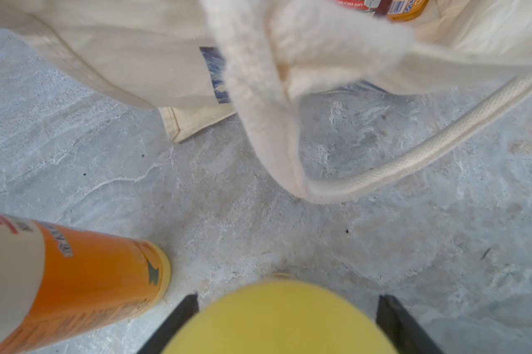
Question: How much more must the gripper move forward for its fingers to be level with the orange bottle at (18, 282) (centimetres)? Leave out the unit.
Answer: 0.7

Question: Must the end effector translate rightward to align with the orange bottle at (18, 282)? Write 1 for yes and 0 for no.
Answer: 0

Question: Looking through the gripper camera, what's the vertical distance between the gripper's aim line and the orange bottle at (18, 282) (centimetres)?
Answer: up 0.4

